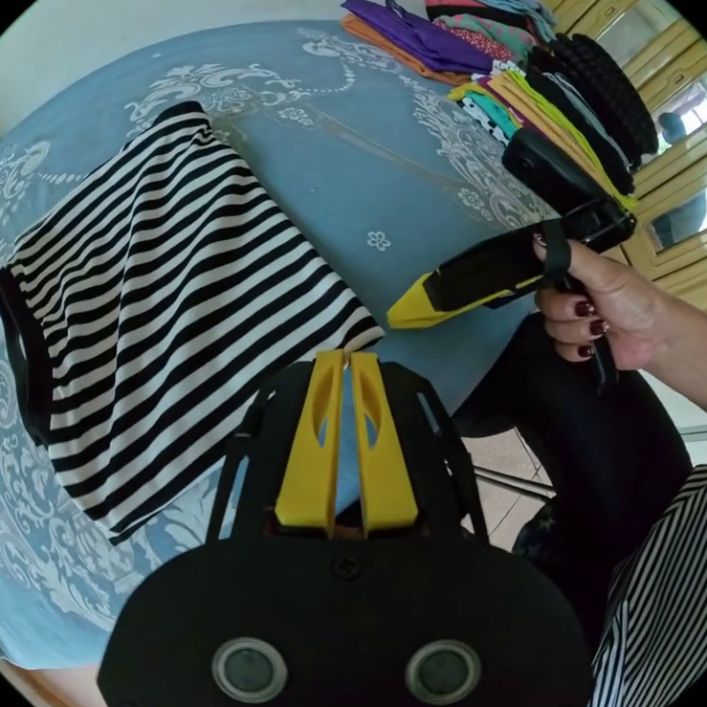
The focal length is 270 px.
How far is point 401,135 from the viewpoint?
41.4 cm

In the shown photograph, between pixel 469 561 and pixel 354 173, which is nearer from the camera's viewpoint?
pixel 469 561

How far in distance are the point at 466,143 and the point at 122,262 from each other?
671mm

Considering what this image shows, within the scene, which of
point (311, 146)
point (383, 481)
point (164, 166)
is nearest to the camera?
point (383, 481)

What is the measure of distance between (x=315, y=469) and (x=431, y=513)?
34 mm

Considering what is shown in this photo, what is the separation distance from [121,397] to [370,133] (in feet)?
1.780

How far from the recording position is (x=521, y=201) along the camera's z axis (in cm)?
46.4

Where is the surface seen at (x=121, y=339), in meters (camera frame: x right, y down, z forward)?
(-0.221, -0.016, 0.199)

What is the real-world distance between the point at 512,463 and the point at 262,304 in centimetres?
140.1

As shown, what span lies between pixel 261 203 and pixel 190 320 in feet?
0.521

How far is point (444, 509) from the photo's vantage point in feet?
0.203

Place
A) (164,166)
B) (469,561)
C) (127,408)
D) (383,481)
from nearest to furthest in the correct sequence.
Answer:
1. (469,561)
2. (383,481)
3. (127,408)
4. (164,166)

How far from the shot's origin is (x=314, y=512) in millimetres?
61

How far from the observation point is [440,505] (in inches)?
2.47

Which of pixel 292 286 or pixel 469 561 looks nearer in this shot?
pixel 469 561

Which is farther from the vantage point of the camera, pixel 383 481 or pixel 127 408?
pixel 127 408

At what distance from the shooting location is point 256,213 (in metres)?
0.267

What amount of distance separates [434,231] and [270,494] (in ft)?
1.346

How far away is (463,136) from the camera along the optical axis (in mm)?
471

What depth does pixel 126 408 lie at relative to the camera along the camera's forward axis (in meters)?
0.184

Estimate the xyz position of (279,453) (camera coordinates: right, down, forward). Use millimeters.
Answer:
(-22, 30, 75)

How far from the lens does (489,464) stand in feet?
3.635

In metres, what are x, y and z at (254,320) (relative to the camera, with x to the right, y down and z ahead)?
(-0.090, -0.030, 0.234)
